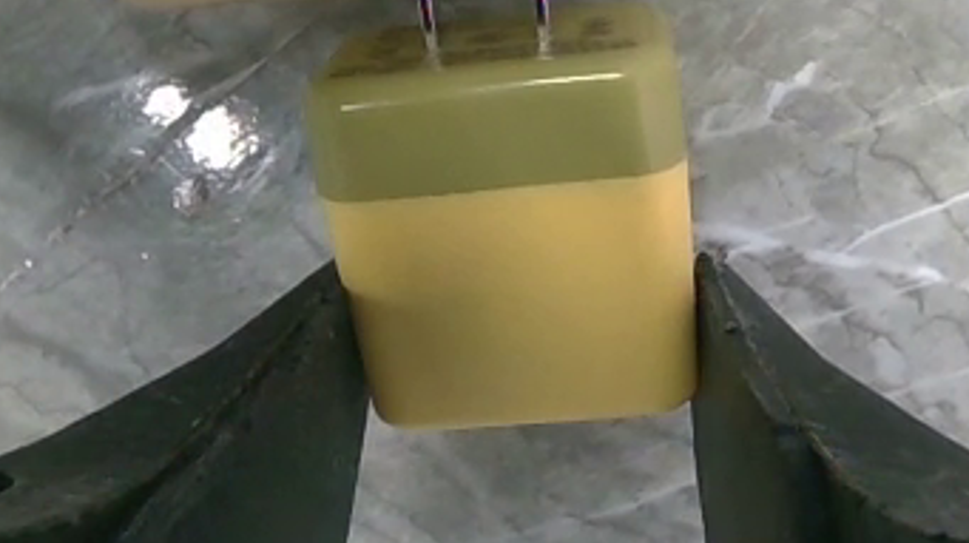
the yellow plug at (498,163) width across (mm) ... 42
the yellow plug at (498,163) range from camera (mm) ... 125
